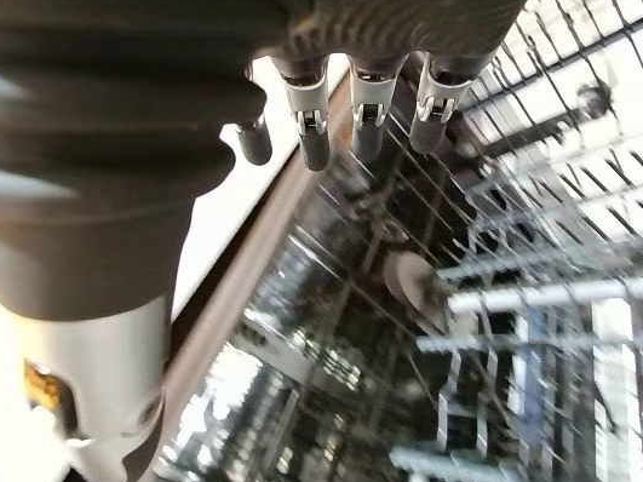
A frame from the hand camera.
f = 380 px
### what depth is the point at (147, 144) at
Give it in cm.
5.0 cm

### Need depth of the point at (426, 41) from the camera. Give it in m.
0.087 m

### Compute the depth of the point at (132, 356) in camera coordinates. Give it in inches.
2.5 in

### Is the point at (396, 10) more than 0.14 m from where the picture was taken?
no

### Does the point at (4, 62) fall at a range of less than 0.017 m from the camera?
no

